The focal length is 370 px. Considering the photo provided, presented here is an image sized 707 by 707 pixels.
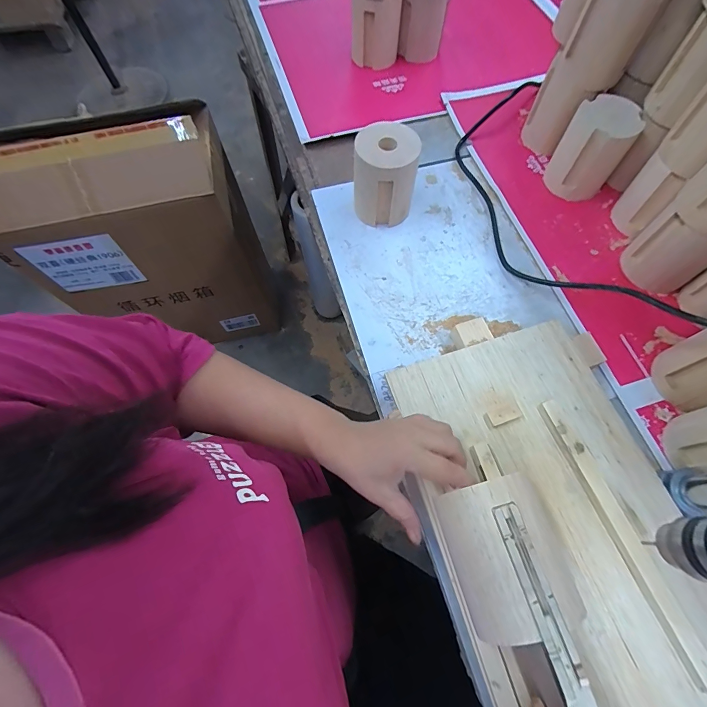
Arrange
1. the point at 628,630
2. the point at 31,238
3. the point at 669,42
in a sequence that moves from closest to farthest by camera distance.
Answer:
the point at 628,630
the point at 669,42
the point at 31,238

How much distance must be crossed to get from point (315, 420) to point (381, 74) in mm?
652

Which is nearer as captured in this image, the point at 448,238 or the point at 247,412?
the point at 247,412

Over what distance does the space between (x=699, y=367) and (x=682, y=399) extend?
0.138 ft

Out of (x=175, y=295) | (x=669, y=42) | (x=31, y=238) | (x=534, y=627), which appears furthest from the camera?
(x=175, y=295)

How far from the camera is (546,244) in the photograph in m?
0.51

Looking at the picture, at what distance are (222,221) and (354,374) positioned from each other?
57.2 centimetres

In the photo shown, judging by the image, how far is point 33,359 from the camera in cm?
18.9

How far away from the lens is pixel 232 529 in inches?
8.05

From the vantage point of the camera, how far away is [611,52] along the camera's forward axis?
1.449 ft

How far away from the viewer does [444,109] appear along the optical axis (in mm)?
612

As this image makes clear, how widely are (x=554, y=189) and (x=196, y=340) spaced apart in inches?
20.86

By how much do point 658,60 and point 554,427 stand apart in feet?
1.54

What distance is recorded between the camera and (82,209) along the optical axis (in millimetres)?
682

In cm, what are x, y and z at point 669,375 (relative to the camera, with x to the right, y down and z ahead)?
(34.8, 2.4, 41.1)

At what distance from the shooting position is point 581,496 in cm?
35.3

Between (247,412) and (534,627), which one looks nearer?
(534,627)

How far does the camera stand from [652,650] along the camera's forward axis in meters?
0.30

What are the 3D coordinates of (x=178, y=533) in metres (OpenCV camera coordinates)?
(-0.083, 0.086, 0.178)

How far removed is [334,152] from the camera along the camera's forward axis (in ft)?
1.92

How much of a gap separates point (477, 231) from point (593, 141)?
6.48 inches

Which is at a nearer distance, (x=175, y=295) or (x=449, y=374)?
(x=449, y=374)

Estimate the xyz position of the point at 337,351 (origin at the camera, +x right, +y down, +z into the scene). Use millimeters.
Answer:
(-53, -7, 1195)
